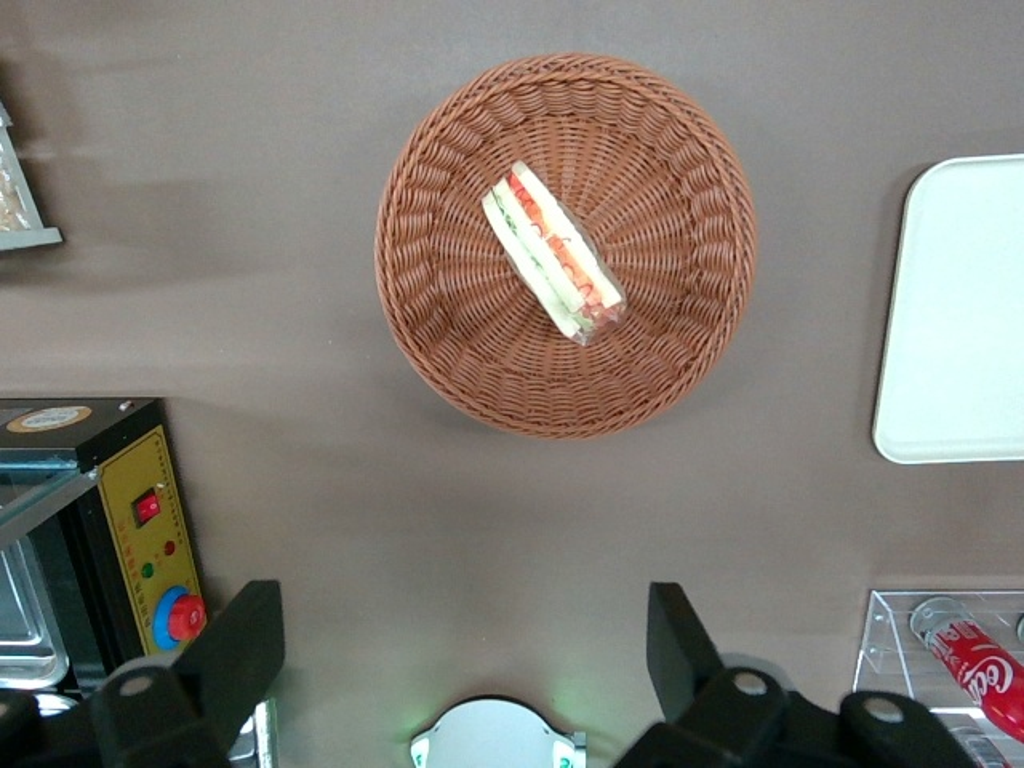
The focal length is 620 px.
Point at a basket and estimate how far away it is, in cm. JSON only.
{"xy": [434, 320], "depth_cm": 52.9}
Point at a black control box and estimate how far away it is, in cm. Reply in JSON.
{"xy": [146, 530], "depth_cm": 55.8}
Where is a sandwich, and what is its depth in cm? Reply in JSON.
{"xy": [552, 255], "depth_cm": 43.6}
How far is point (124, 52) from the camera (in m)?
0.49
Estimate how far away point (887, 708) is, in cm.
9.5
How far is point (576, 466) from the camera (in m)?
0.60
